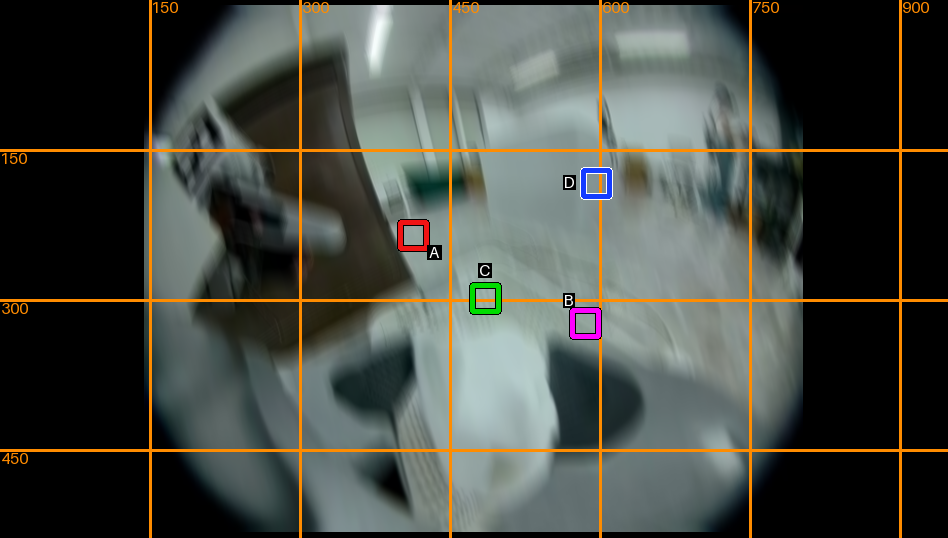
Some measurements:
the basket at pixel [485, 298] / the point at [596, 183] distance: 94.1 centimeters
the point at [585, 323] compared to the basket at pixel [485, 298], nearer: the point at [585, 323]
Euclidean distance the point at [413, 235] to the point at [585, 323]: 138.2 centimeters
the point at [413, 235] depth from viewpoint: 130.8 centimeters
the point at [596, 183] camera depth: 71.6 centimeters
